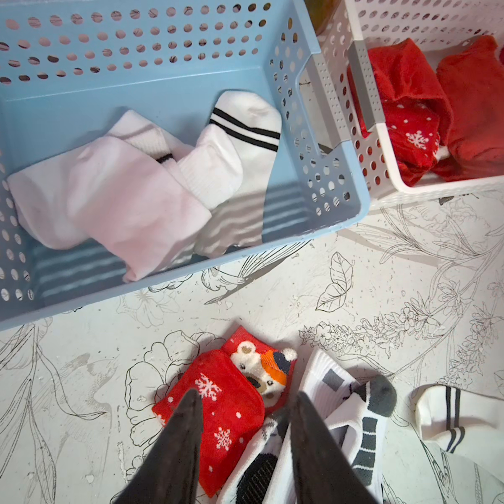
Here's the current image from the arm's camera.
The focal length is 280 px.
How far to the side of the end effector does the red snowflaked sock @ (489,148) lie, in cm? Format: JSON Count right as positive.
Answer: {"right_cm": 28.5}
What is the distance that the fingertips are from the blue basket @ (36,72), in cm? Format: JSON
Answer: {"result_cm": 31.0}
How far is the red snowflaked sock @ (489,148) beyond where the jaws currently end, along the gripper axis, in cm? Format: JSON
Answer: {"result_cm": 28.2}
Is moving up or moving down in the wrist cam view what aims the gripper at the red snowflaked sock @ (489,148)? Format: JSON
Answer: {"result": "up"}
